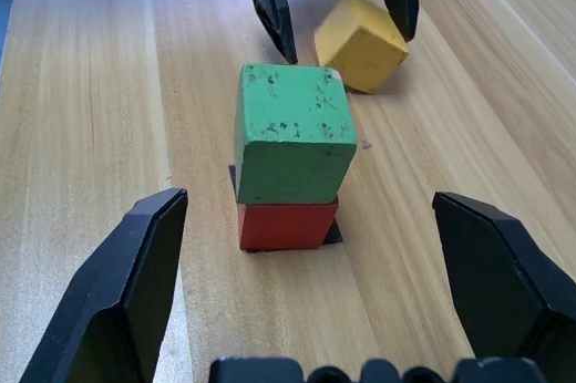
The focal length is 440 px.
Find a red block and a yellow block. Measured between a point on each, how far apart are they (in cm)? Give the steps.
Red block: at (269, 226), depth: about 19.4 cm
Yellow block: at (360, 41), depth: about 25.5 cm
Offset in the image plane: about 11.4 cm
Depth offset = 25.5 - 19.4 = 6.1 cm
Straight-line distance = sqrt(offset in the image plane^2 + depth offset^2) = sqrt(11.4^2 + 6.1^2) = 12.9 cm
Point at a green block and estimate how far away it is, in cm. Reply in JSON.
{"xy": [296, 135], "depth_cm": 15.1}
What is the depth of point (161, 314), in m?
0.101
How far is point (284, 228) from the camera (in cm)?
19.7
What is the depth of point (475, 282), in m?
0.103
